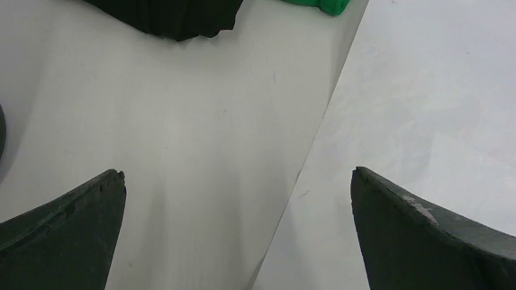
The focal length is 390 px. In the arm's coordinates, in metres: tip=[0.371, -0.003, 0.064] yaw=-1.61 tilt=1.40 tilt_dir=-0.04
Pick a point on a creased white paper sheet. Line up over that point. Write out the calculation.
Creased white paper sheet: pixel (473, 110)
Going straight down, the gripper lands at: (236, 217)
Error right in the image ≈ 0.139 m
Error up in the image ≈ 0.062 m
Image right, in the arm's axes = (cos(yaw), sin(yaw)) = (cos(-1.61), sin(-1.61)) = (-0.039, -0.999)
Image up, in the arm's axes = (-sin(yaw), cos(yaw)) = (0.999, -0.039)
Move = error right * image right + error up * image up = 0.139 * (-0.039, -0.999) + 0.062 * (0.999, -0.039) = (0.057, -0.141) m
Goal = tip + move = (0.371, -0.003) + (0.057, -0.141) = (0.428, -0.144) m
Distance to move = sqrt(0.057^2 + (-0.141)^2) = 0.152 m
Lined up before moving (within 0.02 m)? 0.152 >= 0.02, so no
